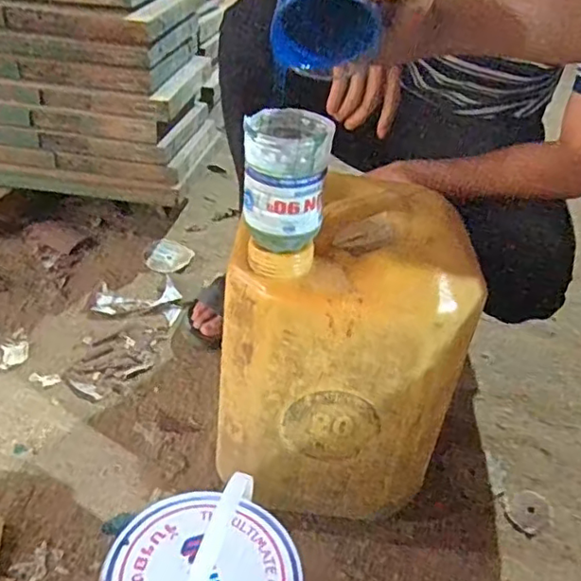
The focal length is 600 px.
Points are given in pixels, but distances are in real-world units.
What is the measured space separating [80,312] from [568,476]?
826mm

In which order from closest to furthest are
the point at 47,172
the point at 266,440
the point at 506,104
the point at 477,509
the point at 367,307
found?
the point at 367,307, the point at 266,440, the point at 477,509, the point at 506,104, the point at 47,172

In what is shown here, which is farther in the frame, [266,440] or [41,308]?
[41,308]

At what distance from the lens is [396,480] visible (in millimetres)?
689

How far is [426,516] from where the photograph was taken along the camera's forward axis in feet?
2.583

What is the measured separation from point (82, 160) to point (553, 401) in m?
0.973

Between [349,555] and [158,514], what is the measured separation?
296mm

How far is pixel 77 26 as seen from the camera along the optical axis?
3.373 ft

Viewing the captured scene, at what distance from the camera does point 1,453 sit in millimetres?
797

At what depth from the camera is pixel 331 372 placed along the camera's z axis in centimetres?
59.7

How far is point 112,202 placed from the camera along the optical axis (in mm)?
1298

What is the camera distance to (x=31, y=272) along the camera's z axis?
112.9 cm

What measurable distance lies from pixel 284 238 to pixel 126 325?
58.7 centimetres

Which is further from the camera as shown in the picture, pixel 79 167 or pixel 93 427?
pixel 79 167

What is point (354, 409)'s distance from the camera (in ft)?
2.045

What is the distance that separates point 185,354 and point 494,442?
1.634 ft

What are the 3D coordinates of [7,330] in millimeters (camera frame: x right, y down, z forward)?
(-467, 66, 992)

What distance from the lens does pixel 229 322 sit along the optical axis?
61.2cm

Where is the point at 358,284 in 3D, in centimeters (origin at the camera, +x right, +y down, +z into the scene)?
(6.4, -0.6, 57.0)

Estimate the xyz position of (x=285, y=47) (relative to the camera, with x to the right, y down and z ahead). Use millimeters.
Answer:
(-4, -180, 447)

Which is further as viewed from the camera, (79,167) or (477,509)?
(79,167)

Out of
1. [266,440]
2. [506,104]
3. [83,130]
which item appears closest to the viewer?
[266,440]

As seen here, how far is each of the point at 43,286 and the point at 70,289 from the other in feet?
0.158
